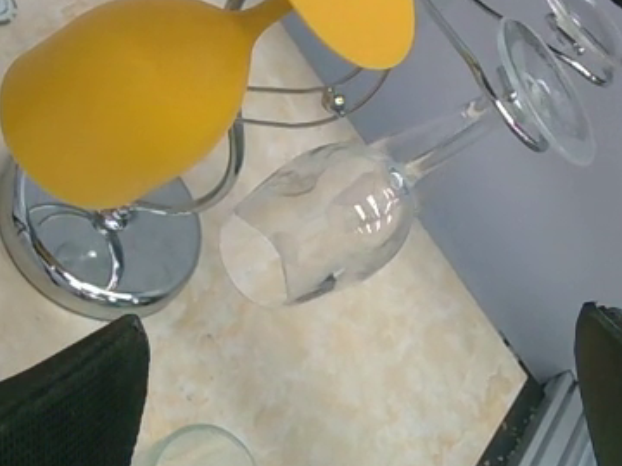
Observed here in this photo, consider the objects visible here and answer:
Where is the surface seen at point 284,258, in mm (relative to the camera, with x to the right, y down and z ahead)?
(-12, 12, 357)

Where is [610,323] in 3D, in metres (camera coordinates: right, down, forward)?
(0.054, 0.016, 0.130)

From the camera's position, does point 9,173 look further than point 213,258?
No

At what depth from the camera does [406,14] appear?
0.898ft

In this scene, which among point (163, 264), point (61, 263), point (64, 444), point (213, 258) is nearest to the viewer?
point (64, 444)

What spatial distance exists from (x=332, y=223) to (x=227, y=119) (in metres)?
0.072

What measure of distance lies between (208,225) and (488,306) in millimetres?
383

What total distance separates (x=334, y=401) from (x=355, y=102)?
0.348 metres

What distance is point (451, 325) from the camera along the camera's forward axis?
0.758m

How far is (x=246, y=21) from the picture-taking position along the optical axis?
289mm

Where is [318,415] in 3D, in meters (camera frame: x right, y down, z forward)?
(0.007, 0.146, 0.601)

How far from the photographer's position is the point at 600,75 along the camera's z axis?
0.366 meters

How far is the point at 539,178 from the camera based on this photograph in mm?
777

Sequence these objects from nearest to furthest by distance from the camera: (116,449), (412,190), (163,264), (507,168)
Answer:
(116,449), (412,190), (163,264), (507,168)

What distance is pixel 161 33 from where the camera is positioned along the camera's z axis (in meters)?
0.286

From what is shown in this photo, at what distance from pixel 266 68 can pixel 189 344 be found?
0.321 meters

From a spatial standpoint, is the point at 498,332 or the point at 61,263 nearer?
the point at 61,263

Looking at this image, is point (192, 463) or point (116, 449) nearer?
point (116, 449)

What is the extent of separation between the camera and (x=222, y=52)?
0.954ft

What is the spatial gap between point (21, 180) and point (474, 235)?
500mm

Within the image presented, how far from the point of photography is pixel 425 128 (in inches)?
13.85

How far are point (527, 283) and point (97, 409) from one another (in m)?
0.760

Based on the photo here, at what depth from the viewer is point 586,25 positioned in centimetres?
37.6
